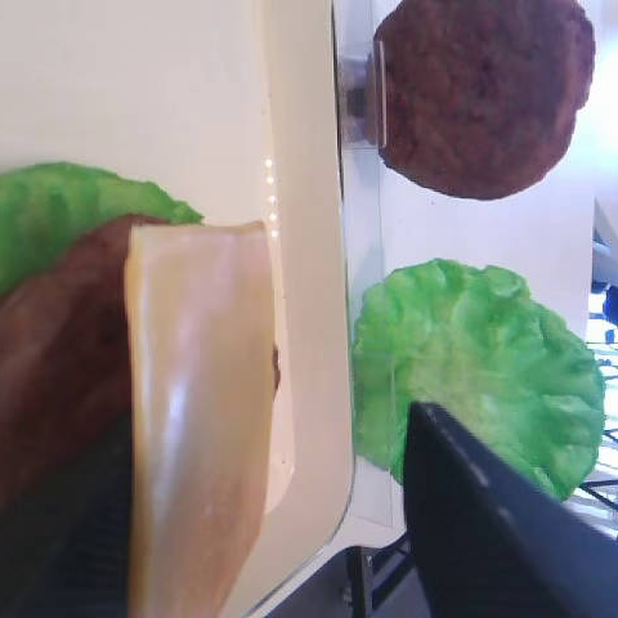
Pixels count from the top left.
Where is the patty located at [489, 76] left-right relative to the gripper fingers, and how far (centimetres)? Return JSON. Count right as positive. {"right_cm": 7.8}
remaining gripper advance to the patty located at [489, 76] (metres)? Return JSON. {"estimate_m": 0.148}
